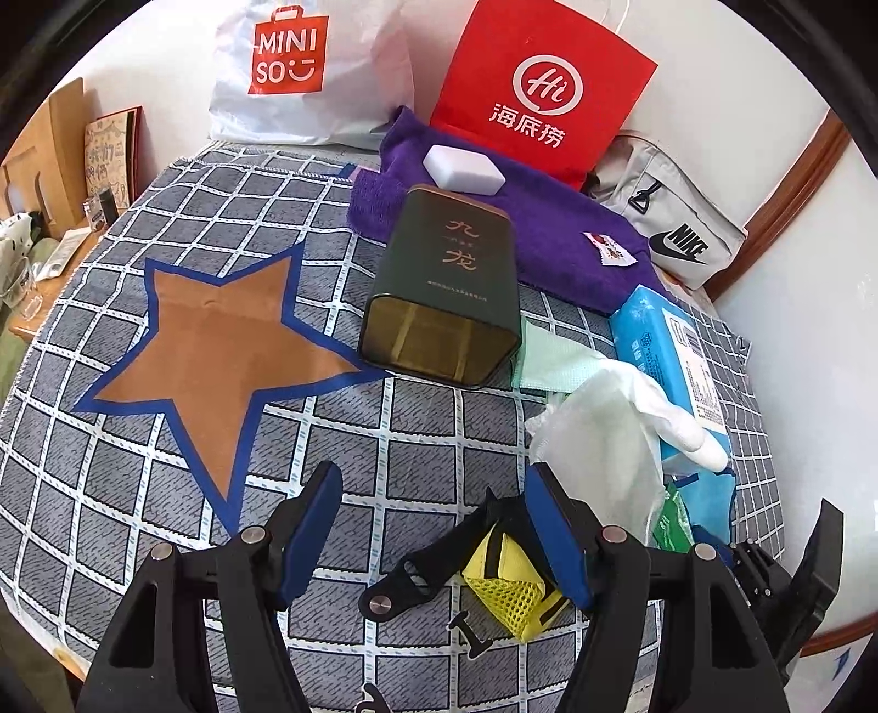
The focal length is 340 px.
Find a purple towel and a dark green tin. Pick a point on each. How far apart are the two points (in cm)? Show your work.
Purple towel: pixel (555, 236), depth ≈ 34.5 cm
Dark green tin: pixel (450, 296), depth ≈ 15.9 cm
Offset across the image ≈ 18.2 cm
Depth offset = 34.5 − 15.9 = 18.6 cm
Straight-line distance = √(offset across the image² + depth offset²) = √(18.2² + 18.6²) = 26.0 cm
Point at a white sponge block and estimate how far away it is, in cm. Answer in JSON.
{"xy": [464, 170], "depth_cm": 29.8}
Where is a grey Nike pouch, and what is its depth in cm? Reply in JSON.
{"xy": [675, 236], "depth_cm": 39.1}
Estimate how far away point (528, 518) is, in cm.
15.3
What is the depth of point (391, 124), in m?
0.301
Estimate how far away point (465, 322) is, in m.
0.160
